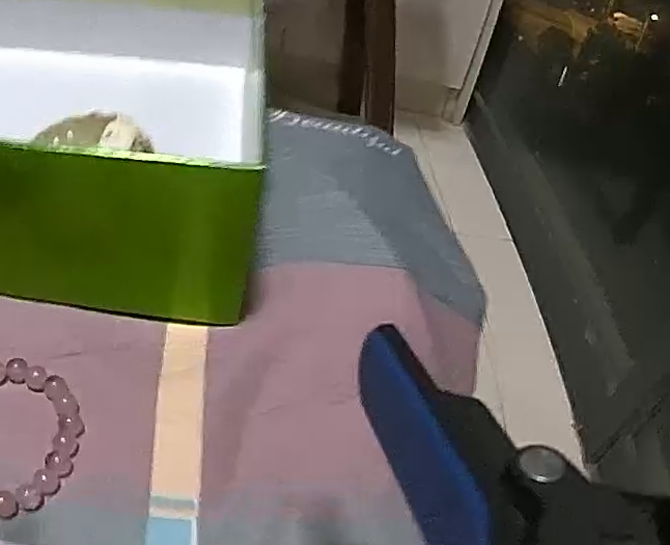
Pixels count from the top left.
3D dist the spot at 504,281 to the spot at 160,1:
78.6 cm
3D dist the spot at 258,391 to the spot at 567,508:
15.1 cm
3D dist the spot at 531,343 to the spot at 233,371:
78.4 cm
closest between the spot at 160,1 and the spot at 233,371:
the spot at 233,371
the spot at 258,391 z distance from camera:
21.8 cm
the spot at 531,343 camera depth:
92.7 cm
